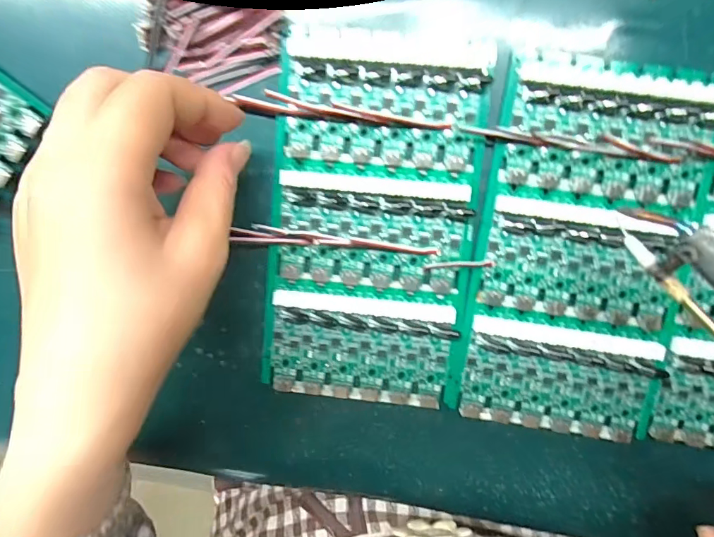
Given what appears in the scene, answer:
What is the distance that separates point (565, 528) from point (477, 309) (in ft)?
0.455

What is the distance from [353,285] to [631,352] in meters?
0.149

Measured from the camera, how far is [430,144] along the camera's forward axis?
0.223 metres

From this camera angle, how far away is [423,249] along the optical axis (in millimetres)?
231

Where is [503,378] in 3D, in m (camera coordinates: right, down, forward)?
(0.080, 0.060, 0.239)

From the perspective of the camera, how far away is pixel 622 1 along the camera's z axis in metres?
0.210

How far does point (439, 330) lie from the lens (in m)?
0.235

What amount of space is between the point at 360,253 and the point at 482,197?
2.74 inches

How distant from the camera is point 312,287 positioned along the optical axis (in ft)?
0.784

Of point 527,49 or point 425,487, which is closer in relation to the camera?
point 527,49

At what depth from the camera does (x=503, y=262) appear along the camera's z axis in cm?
23.0

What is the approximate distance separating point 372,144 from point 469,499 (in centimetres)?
20.5

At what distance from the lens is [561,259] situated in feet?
0.747

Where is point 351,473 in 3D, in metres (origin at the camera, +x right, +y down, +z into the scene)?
(-0.003, 0.119, 0.254)

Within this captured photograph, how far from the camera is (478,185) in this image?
8.91 inches

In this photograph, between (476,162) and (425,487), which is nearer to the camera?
(476,162)

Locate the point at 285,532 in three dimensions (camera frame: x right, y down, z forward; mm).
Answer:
(-47, 174, 289)

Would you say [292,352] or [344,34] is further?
[292,352]

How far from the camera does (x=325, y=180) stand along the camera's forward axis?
0.227 metres

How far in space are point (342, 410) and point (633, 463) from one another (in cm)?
16.4

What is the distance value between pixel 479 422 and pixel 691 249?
5.35 inches
